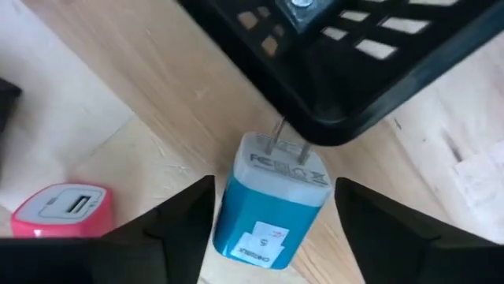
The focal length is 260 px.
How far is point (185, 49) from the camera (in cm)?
9.3
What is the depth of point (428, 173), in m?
0.108
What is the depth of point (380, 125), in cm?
10.1
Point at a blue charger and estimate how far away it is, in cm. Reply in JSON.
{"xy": [268, 206], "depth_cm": 7.9}
